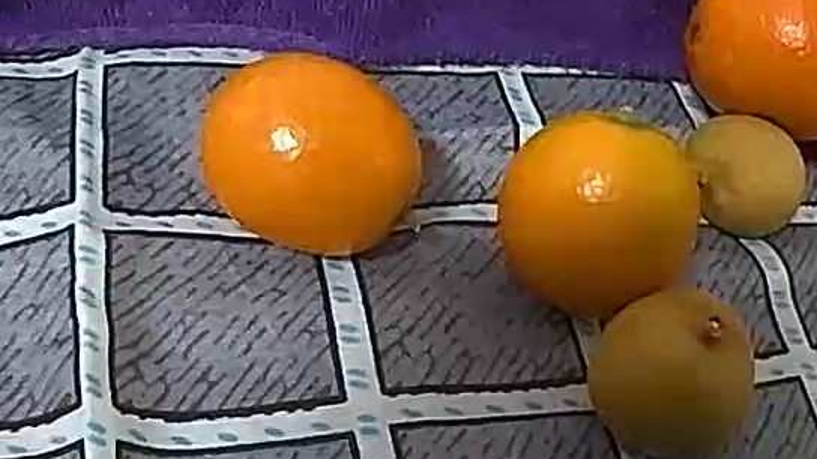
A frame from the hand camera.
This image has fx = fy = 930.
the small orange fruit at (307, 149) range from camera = 14cm
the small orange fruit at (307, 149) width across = 4cm
